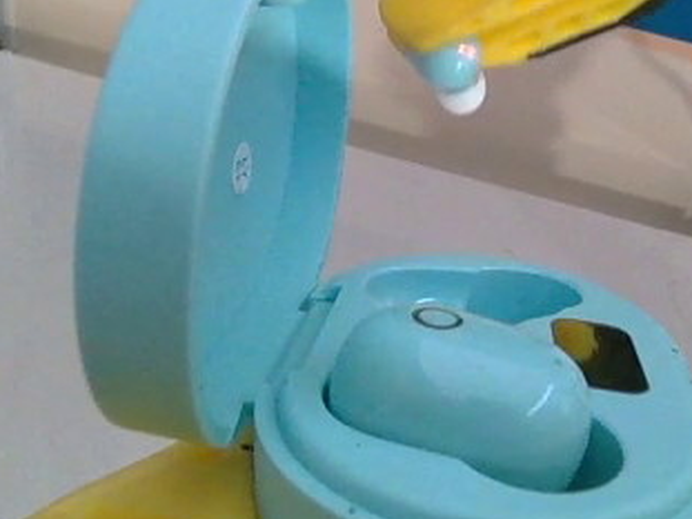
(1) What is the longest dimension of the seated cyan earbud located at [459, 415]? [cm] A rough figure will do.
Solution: 2
